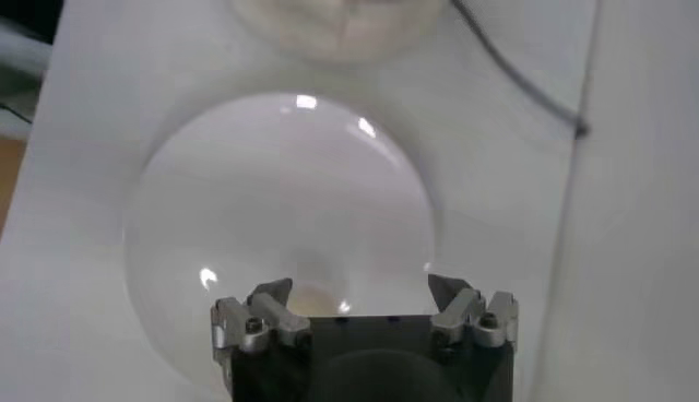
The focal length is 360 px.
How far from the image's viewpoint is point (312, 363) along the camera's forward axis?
0.440ft

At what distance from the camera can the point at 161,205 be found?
13.81 inches

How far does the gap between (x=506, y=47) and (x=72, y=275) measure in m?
0.534

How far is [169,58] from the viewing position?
1.224 feet

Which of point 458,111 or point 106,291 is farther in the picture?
point 458,111

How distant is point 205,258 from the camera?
14.40 inches

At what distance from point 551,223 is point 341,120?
0.914 ft

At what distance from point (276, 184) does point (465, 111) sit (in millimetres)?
233

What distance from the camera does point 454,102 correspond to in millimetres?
422

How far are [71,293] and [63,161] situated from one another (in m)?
0.130

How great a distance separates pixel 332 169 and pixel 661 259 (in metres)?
0.324

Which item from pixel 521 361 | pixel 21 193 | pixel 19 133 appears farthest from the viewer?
pixel 19 133

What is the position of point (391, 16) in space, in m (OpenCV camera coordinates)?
(0.043, -0.212, 0.407)

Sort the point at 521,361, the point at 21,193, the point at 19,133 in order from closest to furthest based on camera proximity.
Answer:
1. the point at 21,193
2. the point at 521,361
3. the point at 19,133

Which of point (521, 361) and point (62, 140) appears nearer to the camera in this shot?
point (62, 140)

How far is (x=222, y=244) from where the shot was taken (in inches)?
14.55

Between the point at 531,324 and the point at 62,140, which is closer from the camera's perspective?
the point at 62,140

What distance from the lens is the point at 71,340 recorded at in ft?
1.145

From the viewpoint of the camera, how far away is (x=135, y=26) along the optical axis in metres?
0.369

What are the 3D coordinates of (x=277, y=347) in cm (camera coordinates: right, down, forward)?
(-3.1, 5.8, 14.6)

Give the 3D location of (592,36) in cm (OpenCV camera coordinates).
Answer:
(30.2, -21.3, 45.3)

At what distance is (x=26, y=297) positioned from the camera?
1.129 ft

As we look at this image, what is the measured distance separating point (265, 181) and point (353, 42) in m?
0.183
